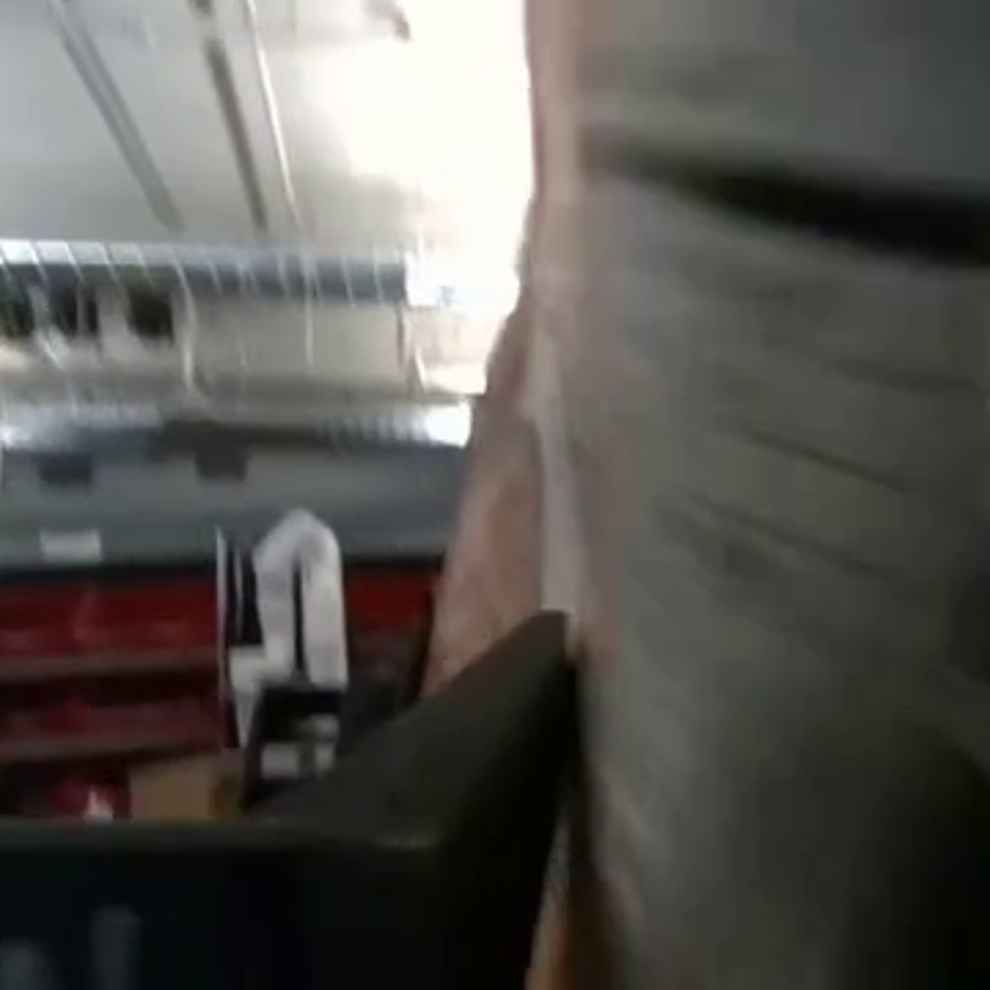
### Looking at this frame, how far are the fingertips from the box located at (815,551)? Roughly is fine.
0.03m.

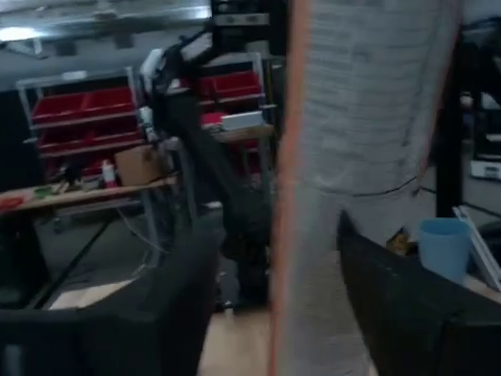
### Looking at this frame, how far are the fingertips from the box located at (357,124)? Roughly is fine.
0.04m.

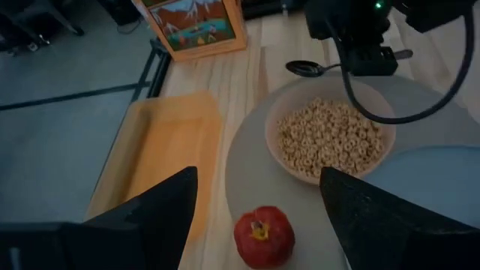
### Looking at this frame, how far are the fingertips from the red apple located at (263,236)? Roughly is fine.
0.18m.

